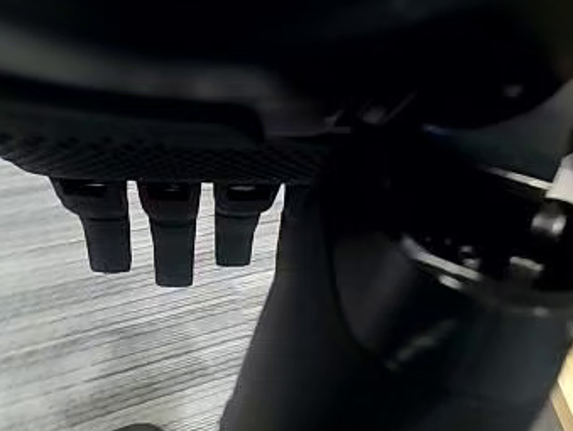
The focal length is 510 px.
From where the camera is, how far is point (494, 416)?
5.9 cm

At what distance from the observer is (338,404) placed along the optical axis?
0.204ft

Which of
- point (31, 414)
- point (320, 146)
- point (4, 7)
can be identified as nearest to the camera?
point (4, 7)

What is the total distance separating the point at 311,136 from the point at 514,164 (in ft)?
0.08

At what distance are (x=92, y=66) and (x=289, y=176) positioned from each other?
33 mm

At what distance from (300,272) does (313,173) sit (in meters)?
0.02

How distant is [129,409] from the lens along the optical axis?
1.716 feet

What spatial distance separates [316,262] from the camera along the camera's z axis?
6.4 cm

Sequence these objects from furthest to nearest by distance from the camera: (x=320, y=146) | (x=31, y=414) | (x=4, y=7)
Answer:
1. (x=31, y=414)
2. (x=320, y=146)
3. (x=4, y=7)

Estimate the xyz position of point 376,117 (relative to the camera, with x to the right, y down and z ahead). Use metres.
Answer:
(0.010, -0.011, 0.064)

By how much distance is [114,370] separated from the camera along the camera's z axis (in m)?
0.53

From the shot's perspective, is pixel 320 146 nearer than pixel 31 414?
Yes

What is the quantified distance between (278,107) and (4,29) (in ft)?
0.10

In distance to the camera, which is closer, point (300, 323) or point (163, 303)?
point (300, 323)

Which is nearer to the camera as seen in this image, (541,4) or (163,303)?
(541,4)

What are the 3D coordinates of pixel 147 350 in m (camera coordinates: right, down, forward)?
(-0.156, 0.152, 0.549)

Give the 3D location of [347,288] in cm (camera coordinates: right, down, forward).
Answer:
(0.7, 0.9, 6.1)

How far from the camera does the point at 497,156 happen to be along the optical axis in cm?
6.7

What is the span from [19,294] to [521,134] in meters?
0.57

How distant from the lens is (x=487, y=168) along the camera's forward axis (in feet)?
0.22

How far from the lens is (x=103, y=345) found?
536mm

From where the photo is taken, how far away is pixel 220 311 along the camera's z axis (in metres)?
0.59

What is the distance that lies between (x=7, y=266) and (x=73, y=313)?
89mm
